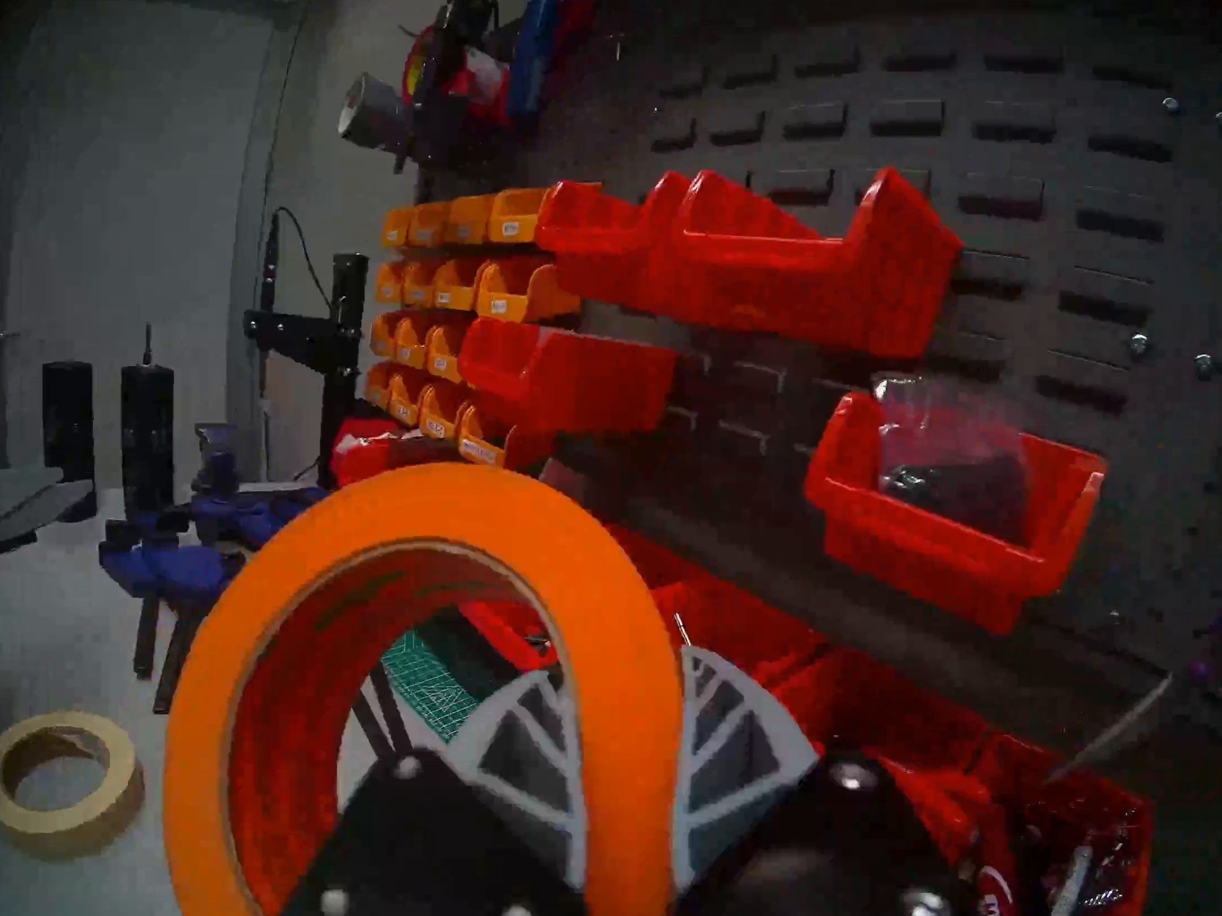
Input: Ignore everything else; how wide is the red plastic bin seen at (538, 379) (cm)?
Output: 7.4cm wide.
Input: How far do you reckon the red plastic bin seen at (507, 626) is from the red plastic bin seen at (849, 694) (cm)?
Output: That's roughly 23.8cm.
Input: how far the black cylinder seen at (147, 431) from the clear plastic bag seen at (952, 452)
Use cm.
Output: Close to 81.9cm.
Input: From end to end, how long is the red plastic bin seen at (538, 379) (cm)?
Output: About 17.6cm.
